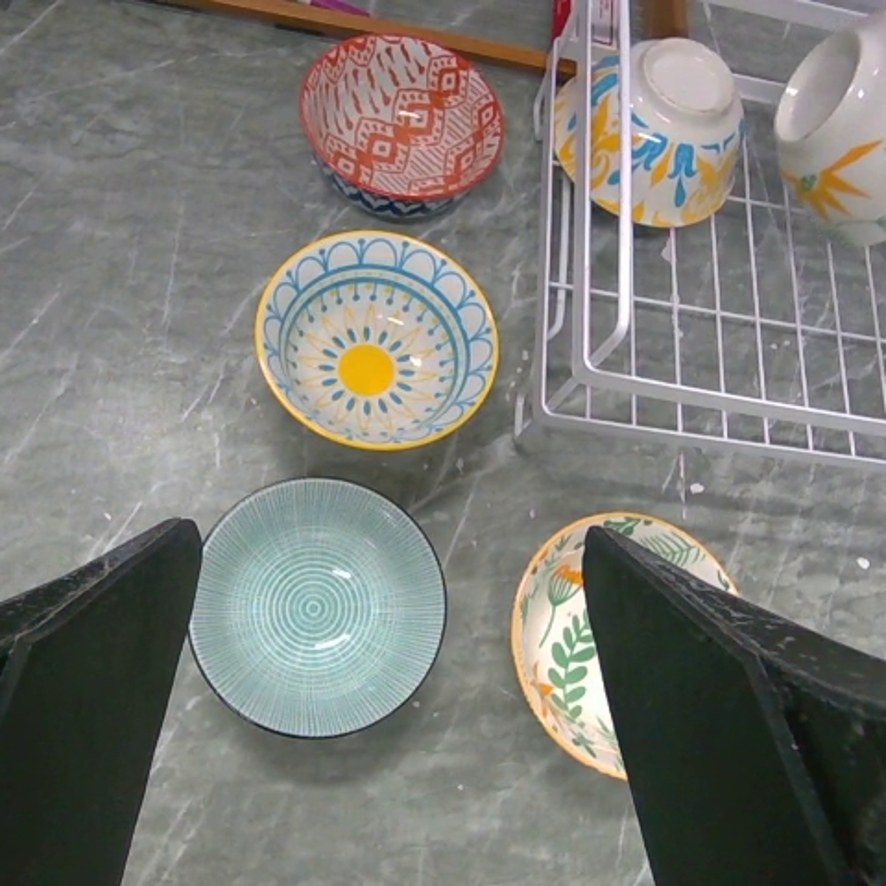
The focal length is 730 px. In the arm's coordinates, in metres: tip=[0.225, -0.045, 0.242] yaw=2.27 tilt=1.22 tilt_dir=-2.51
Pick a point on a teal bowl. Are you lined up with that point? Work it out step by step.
Teal bowl: pixel (316, 606)
Spot straight below the gripper: (321, 633)
Error right in the picture ≈ -0.003 m
Error up in the picture ≈ 0.013 m
Picture right, in the arm's axes = (cos(yaw), sin(yaw)) = (cos(2.27), sin(2.27)) = (-0.644, 0.765)
Picture up, in the arm's axes = (-sin(yaw), cos(yaw)) = (-0.765, -0.644)
Move = error right · picture right + error up · picture up = -0.003 · (-0.644, 0.765) + 0.013 · (-0.765, -0.644) = (-0.008, -0.011) m
Goal = tip + move = (0.225, -0.045) + (-0.008, -0.011) = (0.217, -0.056) m
Length of the move = √((-0.008)² + (-0.011)²) = 0.014 m
Lined up (within 0.02 m)? 0.014 < 0.02, so yes
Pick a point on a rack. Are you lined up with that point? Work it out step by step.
Rack: pixel (730, 397)
Spot straight below the gripper: (321, 633)
Error right in the picture ≈ 0.170 m
Error up in the picture ≈ 0.097 m
Picture right, in the arm's axes = (cos(yaw), sin(yaw)) = (cos(2.27), sin(2.27)) = (-0.644, 0.765)
Picture up, in the arm's axes = (-sin(yaw), cos(yaw)) = (-0.765, -0.644)
Move = error right · picture right + error up · picture up = 0.170 · (-0.644, 0.765) + 0.097 · (-0.765, -0.644) = (-0.184, 0.068) m
Goal = tip + move = (0.225, -0.045) + (-0.184, 0.068) = (0.041, 0.023) m
Length of the move = √((-0.184)² + 0.068²) = 0.196 m
Lined up (within 0.02 m)? 0.196 ≥ 0.02, so no
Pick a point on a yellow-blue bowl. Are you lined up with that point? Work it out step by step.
Yellow-blue bowl: pixel (375, 338)
Spot straight below the gripper: (321, 633)
Error right in the picture ≈ 0.024 m
Error up in the picture ≈ 0.164 m
Picture right, in the arm's axes = (cos(yaw), sin(yaw)) = (cos(2.27), sin(2.27)) = (-0.644, 0.765)
Picture up, in the arm's axes = (-sin(yaw), cos(yaw)) = (-0.765, -0.644)
Move = error right · picture right + error up · picture up = 0.024 · (-0.644, 0.765) + 0.164 · (-0.765, -0.644) = (-0.141, -0.087) m
Goal = tip + move = (0.225, -0.045) + (-0.141, -0.087) = (0.084, -0.132) m
Length of the move = √((-0.141)² + (-0.087)²) = 0.166 m
Lined up (within 0.02 m)? 0.166 ≥ 0.02, so no
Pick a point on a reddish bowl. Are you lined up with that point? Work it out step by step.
Reddish bowl: pixel (401, 119)
Spot straight below the gripper: (321, 633)
Error right in the picture ≈ 0.036 m
Error up in the picture ≈ 0.317 m
Picture right, in the arm's axes = (cos(yaw), sin(yaw)) = (cos(2.27), sin(2.27)) = (-0.644, 0.765)
Picture up, in the arm's axes = (-sin(yaw), cos(yaw)) = (-0.765, -0.644)
Move = error right · picture right + error up · picture up = 0.036 · (-0.644, 0.765) + 0.317 · (-0.765, -0.644) = (-0.266, -0.177) m
Goal = tip + move = (0.225, -0.045) + (-0.266, -0.177) = (-0.041, -0.222) m
Length of the move = √((-0.266)² + (-0.177)²) = 0.320 m
Lined up (within 0.02 m)? 0.320 ≥ 0.02, so no
